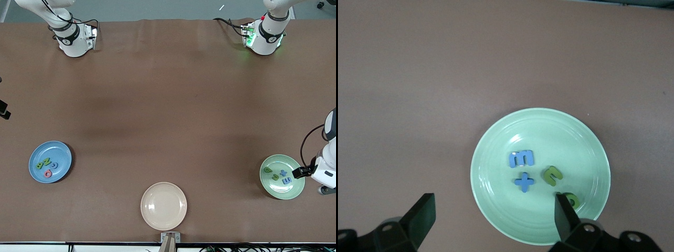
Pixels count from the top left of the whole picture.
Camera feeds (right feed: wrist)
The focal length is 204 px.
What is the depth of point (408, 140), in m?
0.345
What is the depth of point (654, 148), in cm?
29.5
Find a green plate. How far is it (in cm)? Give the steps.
Position in the image: (558, 136)
Opposite edges: (480, 210), (598, 139)
Apparent size = √((598 − 480)² + (210 − 139)²) = 138 px
Physical size ≈ 19.9 cm
Depth = focal length × physical size / apparent size = 204 × 19.9 / 138 = 29.4 cm
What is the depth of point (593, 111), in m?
0.305
